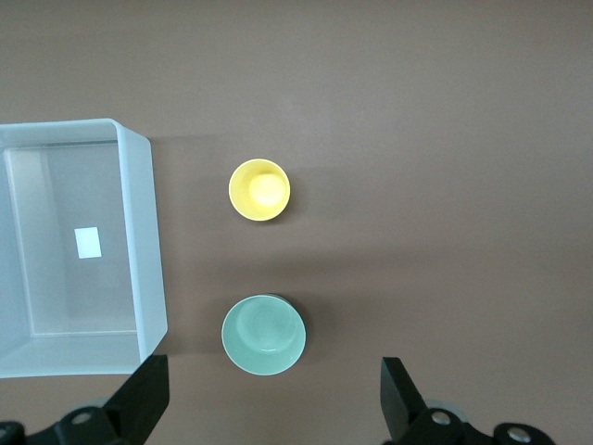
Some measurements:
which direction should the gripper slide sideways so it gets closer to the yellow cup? left
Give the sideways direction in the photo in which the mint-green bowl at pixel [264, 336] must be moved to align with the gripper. right
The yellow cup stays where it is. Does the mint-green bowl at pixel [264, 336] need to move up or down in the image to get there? up
